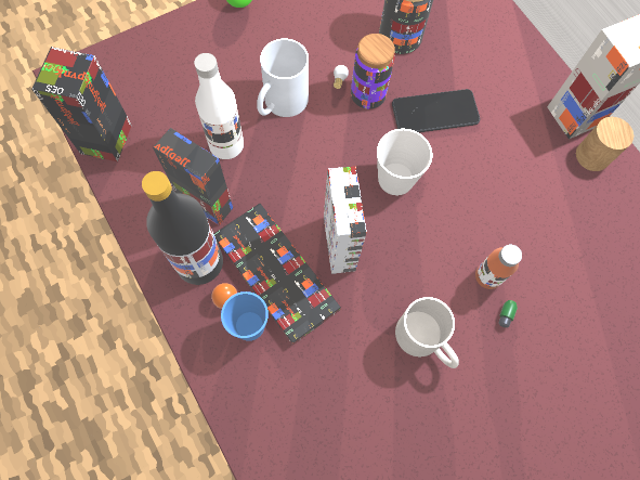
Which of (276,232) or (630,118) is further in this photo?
(630,118)

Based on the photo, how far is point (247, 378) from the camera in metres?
0.902

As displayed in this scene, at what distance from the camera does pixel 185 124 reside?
104.4cm

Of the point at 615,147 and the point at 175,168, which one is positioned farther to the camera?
the point at 615,147

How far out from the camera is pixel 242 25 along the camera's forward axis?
111.6cm

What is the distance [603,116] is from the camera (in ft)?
3.344

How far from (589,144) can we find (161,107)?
736 mm

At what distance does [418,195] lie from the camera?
39.71 inches

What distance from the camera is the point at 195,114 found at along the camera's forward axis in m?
1.050

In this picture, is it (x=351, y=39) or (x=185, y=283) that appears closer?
(x=185, y=283)

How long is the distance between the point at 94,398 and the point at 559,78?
57.91 inches

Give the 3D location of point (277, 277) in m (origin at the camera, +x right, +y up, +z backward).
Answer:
(-0.066, -0.059, -0.932)

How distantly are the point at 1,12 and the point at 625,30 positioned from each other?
212.7 cm

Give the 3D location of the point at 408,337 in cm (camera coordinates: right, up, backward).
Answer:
(12.6, -13.9, -84.7)

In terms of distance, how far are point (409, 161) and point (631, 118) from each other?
53.3 centimetres

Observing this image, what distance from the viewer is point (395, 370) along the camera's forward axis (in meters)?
0.911

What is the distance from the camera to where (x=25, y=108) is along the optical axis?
2.039 m
